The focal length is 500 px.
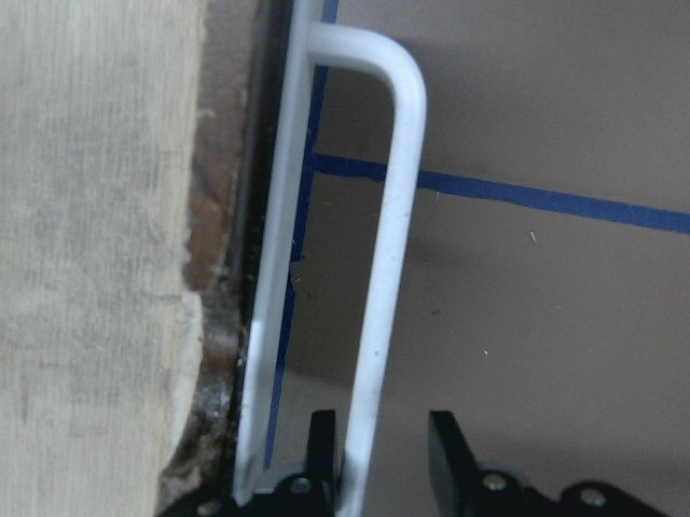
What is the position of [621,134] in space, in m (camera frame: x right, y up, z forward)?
(0.130, 0.058, 0.238)

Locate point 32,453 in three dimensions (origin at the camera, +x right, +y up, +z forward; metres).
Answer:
(-0.116, -0.073, 0.181)

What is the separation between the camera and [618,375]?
0.252 metres

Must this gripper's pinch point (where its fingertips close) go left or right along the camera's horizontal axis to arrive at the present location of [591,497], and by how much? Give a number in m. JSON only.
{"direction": "right", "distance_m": 0.039}

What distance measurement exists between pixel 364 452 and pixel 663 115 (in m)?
0.208

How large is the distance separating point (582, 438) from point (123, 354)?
226 mm

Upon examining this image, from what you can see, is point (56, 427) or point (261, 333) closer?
point (261, 333)

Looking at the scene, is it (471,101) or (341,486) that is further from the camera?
(471,101)

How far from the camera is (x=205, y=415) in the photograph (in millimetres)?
135

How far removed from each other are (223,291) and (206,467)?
0.049 m

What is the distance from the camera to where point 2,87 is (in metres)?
0.166

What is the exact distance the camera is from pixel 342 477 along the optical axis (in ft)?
0.492

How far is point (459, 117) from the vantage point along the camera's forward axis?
0.819 ft

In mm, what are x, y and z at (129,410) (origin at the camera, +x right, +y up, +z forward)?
(-78, -55, 175)

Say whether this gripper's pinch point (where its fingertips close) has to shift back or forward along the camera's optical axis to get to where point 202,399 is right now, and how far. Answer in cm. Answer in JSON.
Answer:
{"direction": "back", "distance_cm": 2.4}

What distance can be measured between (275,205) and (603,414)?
21.0 cm

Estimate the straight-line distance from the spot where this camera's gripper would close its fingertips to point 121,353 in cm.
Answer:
9.5

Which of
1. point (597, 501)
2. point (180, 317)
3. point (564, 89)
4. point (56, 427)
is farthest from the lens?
point (564, 89)

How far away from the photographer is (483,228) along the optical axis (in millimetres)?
254

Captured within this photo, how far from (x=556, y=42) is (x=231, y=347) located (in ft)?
0.685

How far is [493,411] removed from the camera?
264 millimetres

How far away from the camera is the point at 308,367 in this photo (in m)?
0.279

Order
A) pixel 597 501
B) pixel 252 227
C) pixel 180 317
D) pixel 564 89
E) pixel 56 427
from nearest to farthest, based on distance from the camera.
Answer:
pixel 597 501 < pixel 252 227 < pixel 180 317 < pixel 56 427 < pixel 564 89

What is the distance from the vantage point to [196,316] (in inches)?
5.48

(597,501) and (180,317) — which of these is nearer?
(597,501)

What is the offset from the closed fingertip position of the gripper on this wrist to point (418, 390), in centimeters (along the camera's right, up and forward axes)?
(2.6, -1.3, 11.0)

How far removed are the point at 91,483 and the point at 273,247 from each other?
114mm
